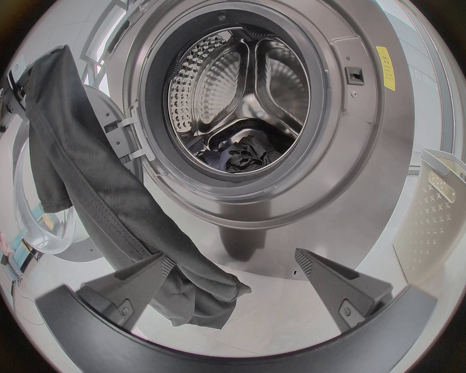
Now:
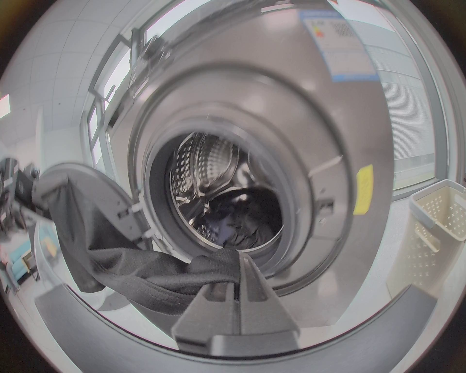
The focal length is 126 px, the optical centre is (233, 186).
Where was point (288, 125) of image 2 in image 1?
[305, 6]
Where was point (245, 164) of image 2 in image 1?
[252, 95]
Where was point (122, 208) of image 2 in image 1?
[111, 120]
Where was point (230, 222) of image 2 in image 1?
[234, 148]
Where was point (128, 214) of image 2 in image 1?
[117, 127]
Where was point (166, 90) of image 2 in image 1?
out of view
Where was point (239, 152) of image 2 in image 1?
[246, 81]
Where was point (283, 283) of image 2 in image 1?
[306, 199]
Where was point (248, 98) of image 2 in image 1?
out of view
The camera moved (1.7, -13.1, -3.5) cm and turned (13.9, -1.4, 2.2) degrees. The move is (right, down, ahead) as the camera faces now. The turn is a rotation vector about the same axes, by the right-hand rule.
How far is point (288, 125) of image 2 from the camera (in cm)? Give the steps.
In image 1: (305, 6)
Lens distortion: too large to triangulate
Depth ≈ 12.3 cm
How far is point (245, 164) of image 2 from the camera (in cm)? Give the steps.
In image 1: (252, 95)
Lens distortion: too large to triangulate
Depth ≈ 43.9 cm
